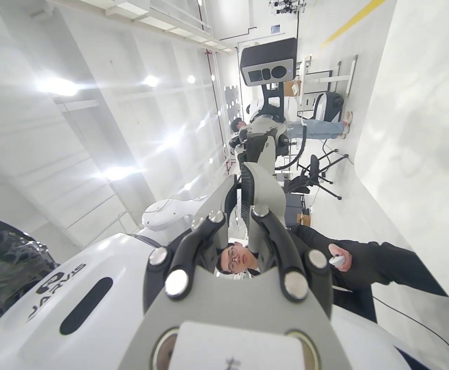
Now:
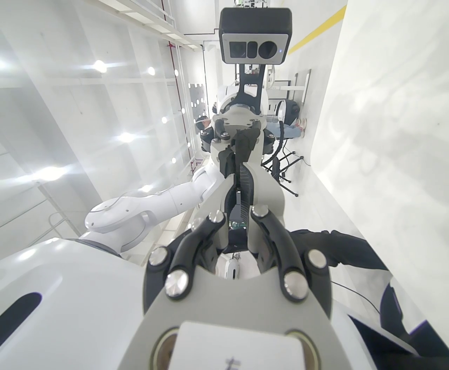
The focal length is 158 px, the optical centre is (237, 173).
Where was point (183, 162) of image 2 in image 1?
[219, 161]
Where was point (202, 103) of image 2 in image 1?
[237, 104]
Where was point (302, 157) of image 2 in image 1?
[347, 156]
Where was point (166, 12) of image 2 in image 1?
[203, 22]
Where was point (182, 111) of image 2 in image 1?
[218, 114]
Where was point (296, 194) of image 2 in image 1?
[339, 197]
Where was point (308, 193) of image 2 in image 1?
[354, 196]
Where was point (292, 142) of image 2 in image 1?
[334, 139]
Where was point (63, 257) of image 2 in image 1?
[127, 250]
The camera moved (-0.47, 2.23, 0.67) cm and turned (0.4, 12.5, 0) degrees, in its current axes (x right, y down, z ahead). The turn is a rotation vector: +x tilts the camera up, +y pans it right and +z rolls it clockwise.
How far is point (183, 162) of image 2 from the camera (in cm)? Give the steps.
In image 1: (219, 161)
Lens distortion: small
Corrected for the turn = (219, 161) rotated by (-0.4, -12.5, 0) degrees = (183, 162)
Shift in x = 183 - 183 = 0 px, too small to triangulate
Depth by eye ≈ 656.8 cm
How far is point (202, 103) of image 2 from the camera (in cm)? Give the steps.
In image 1: (237, 104)
Lens distortion: small
Corrected for the turn = (237, 104) rotated by (-0.4, -12.5, 0) degrees = (202, 104)
Shift in y = 104 - 103 = 1 px, too small to triangulate
Depth by eye ≈ 651.1 cm
